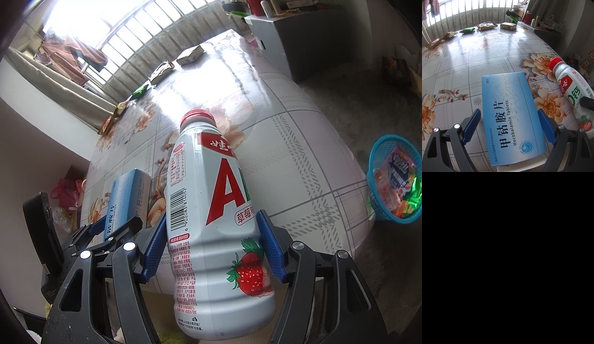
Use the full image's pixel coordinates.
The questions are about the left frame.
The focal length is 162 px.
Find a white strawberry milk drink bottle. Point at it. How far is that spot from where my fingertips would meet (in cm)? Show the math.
Where the fingertips would meet: at (217, 218), depth ≈ 12.9 cm
White strawberry milk drink bottle: at (219, 224), depth ≈ 8.2 cm
Ahead = object depth - fingertip depth = 8.2 - 12.9 = -4.7 cm
Right of the fingertips ≈ 0.1 cm
Down from the fingertips ≈ -1.0 cm
Straight-line distance = sqrt(ahead^2 + right^2 + down^2) = sqrt((-4.7)^2 + 0.1^2 + (-1.0)^2) = 4.8 cm
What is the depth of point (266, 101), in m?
0.174
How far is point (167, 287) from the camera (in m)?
0.146
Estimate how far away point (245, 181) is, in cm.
14.9
